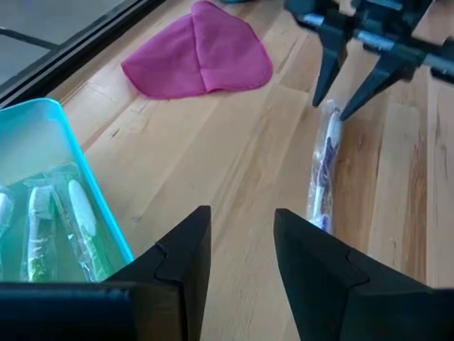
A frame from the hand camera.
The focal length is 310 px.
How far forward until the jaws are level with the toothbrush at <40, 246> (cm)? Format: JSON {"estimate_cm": 9.7}
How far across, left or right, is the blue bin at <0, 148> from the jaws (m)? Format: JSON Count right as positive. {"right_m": -0.192}
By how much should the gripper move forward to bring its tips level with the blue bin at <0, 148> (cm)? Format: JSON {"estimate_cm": 15.0}
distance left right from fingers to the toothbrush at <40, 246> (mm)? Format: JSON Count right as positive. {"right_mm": -141}
